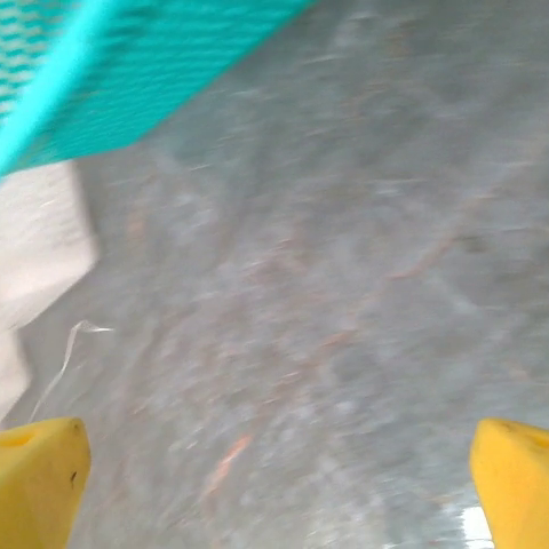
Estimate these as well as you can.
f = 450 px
Going by the picture, should the teal basket located at (x=36, y=82) be shifted right or left to make it more off-centre?

Left

Which way should I slide the picture under the crop box to centre the teal basket located at (x=36, y=82), left or right?

Right

